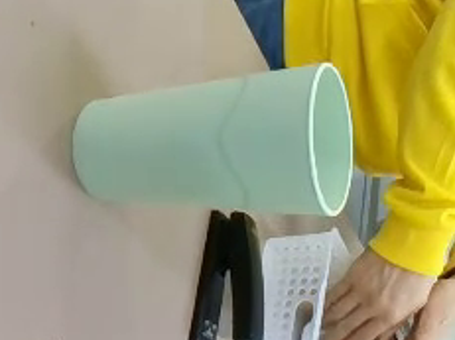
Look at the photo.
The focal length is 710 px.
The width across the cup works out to 72 mm.
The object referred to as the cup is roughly 175 mm long.
